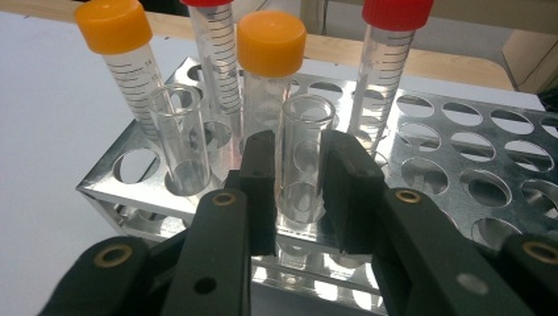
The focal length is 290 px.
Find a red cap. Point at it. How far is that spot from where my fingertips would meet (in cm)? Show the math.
Where the fingertips would meet: pixel (301, 174), depth ≈ 11.2 cm
Red cap: pixel (390, 15), depth ≈ 8.9 cm
Forward = object depth - fingertip depth = 8.9 - 11.2 = -2.3 cm
Right of the fingertips ≈ 2.6 cm
Down from the fingertips ≈ -5.1 cm
Straight-line distance = √(forward² + right² + down²) = √((-2.3)² + 2.6² + (-5.1)²) = 6.2 cm
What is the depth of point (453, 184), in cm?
11.5
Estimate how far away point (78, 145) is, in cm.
22.4
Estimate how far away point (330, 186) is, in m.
0.088
